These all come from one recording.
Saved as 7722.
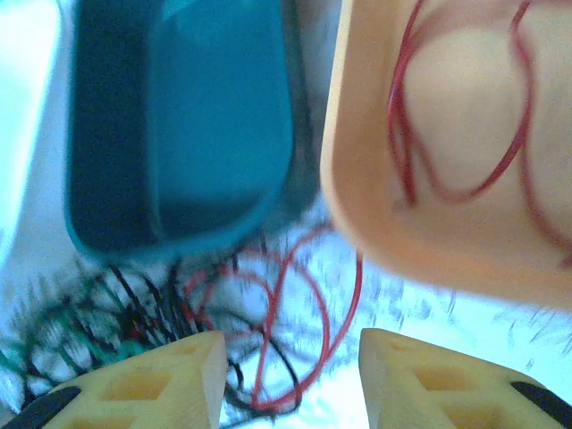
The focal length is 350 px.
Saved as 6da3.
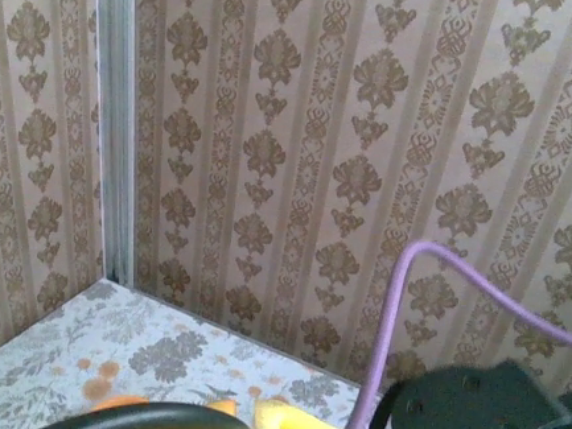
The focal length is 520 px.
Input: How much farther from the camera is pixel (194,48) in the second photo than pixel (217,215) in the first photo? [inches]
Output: 19 inches
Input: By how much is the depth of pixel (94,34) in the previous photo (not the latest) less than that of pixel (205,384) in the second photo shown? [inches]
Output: 18 inches
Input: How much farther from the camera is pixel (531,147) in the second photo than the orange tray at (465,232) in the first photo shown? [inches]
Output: 17 inches
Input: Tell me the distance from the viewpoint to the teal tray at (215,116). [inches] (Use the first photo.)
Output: 10 inches
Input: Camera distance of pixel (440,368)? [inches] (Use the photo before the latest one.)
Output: 3 inches
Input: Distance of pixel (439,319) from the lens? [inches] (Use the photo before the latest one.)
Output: 7 inches
